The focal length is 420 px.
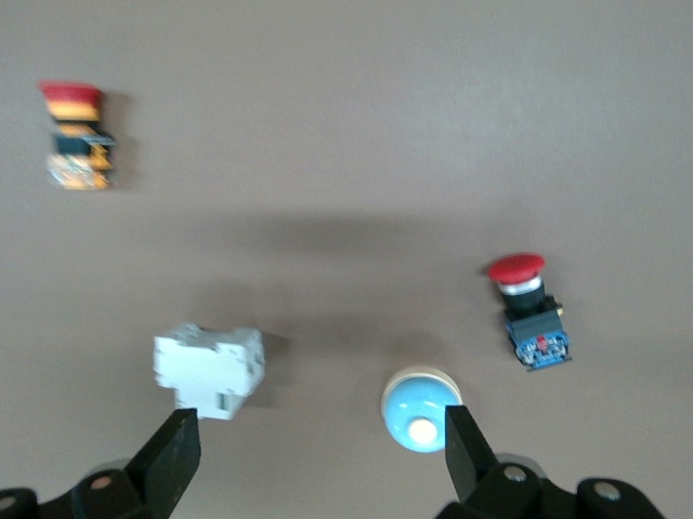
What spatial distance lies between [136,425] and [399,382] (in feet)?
0.836

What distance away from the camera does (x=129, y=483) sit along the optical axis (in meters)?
0.103

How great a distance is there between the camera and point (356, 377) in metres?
0.351

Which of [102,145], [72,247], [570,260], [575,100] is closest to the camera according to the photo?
[575,100]

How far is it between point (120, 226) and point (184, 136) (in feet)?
0.319

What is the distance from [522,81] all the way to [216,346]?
29.7 centimetres

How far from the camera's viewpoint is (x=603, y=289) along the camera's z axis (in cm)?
30.6

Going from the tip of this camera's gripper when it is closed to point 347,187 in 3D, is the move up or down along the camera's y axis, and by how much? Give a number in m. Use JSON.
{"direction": "up", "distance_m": 0.116}

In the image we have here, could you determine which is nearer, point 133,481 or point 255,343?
point 133,481

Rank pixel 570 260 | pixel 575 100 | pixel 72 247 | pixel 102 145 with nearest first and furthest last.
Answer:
pixel 575 100 → pixel 570 260 → pixel 102 145 → pixel 72 247

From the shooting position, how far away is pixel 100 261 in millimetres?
364

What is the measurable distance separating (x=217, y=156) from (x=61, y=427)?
315 mm

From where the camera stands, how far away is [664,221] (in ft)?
0.952

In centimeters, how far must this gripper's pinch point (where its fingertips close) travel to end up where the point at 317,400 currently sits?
20.7

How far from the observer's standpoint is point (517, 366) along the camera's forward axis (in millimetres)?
328

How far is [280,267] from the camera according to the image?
340 millimetres

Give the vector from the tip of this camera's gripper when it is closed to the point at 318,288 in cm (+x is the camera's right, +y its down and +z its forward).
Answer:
(-1.3, -3.8, 17.6)

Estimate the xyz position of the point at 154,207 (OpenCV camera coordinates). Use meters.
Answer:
(-0.161, -0.045, 0.346)

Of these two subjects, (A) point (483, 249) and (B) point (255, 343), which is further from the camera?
(B) point (255, 343)

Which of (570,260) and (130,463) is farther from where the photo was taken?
(570,260)

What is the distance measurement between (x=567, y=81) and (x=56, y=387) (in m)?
0.508

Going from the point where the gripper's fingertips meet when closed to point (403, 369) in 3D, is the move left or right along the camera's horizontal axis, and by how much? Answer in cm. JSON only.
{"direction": "right", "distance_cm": 5.5}

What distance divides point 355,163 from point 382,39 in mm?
88

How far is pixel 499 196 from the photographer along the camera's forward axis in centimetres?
30.4

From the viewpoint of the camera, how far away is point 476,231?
0.312 m

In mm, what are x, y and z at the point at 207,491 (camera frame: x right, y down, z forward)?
(-136, 221, 398)

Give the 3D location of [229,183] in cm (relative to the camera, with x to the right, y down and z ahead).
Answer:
(-9.5, -6.2, 33.2)
